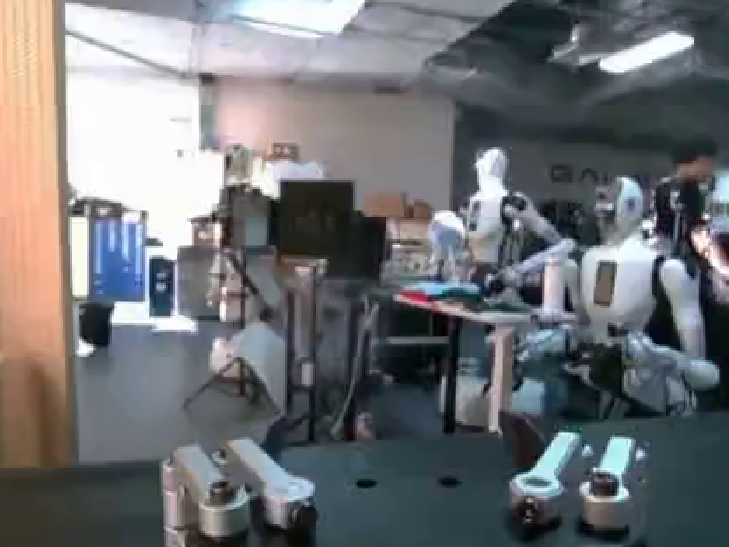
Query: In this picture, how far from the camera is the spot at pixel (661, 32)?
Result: 562.0 cm
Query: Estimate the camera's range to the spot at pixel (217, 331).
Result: 586.0 cm
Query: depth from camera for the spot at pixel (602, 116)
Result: 684.7 cm
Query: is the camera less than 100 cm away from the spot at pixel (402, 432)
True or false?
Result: false
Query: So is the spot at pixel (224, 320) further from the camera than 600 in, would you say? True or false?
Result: false
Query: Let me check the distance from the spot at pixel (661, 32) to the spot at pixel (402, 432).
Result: 491.7 cm
